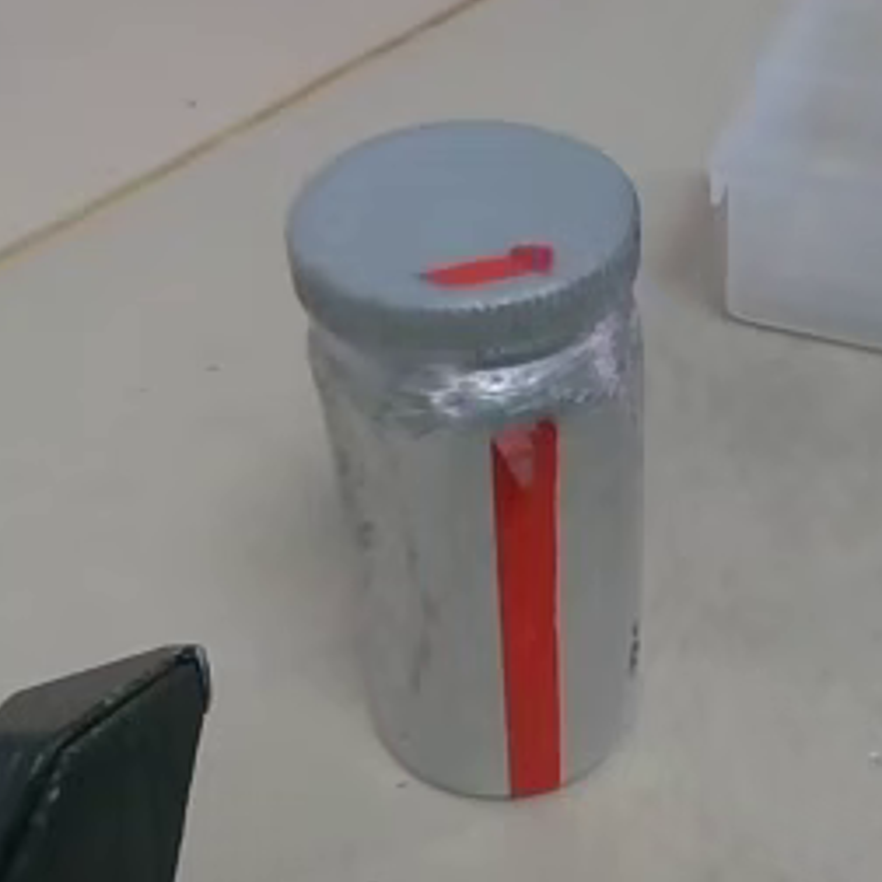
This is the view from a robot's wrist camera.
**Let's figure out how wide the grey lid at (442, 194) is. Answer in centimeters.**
4.8

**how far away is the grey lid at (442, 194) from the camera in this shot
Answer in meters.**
0.193

